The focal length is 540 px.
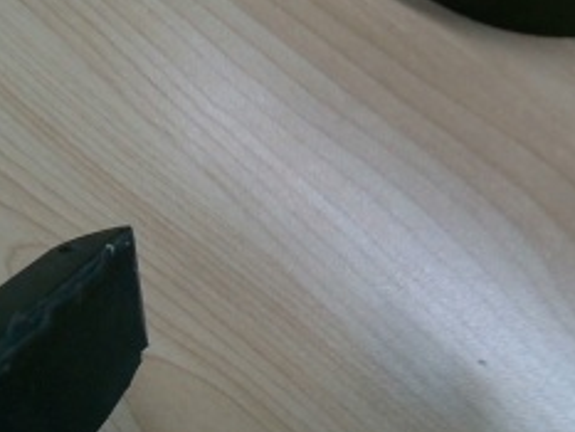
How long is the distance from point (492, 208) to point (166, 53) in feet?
0.414

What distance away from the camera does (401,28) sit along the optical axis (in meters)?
0.194

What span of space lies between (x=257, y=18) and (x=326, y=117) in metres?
0.050

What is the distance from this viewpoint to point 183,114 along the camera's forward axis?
187 millimetres

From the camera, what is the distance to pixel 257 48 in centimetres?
19.6

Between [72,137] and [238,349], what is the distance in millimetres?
92

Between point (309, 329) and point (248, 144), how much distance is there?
0.065 metres

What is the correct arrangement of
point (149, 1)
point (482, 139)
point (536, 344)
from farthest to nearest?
point (149, 1)
point (482, 139)
point (536, 344)

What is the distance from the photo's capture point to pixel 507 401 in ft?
0.468

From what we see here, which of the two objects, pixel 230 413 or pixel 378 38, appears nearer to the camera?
pixel 230 413

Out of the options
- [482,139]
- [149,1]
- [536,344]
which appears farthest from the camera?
[149,1]

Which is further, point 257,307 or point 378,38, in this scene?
point 378,38

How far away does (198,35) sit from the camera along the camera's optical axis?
0.657 ft

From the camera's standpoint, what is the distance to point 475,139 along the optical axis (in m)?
0.174

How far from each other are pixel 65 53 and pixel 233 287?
0.358 feet

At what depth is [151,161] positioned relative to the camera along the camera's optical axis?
0.596 feet

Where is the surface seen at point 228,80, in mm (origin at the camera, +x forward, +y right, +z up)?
(192, -20, 48)

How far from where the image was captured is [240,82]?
0.625 ft

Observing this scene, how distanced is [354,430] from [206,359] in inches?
1.81

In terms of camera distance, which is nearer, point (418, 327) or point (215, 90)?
point (418, 327)

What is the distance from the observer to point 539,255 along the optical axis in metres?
0.157

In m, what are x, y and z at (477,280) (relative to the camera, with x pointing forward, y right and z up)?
(0.156, 0.057, -0.019)

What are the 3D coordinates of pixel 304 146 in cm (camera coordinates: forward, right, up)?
(17.9, 0.6, 2.3)
